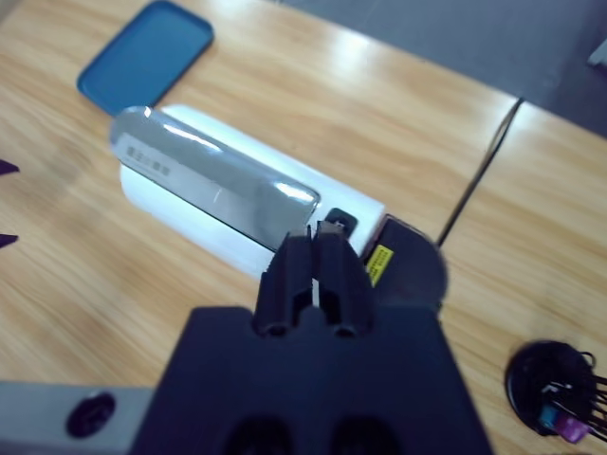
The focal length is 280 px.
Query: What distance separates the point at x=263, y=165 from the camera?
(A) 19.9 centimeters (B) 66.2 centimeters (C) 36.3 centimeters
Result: A
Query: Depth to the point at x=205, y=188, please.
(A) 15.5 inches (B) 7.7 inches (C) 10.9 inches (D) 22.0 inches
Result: B
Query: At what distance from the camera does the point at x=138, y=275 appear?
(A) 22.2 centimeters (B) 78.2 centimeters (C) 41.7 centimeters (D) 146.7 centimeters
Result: C
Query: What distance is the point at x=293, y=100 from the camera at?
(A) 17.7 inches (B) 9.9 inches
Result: A
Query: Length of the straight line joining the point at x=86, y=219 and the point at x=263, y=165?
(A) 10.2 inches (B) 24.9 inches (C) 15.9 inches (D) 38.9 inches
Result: C
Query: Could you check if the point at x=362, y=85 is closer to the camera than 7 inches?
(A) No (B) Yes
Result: A
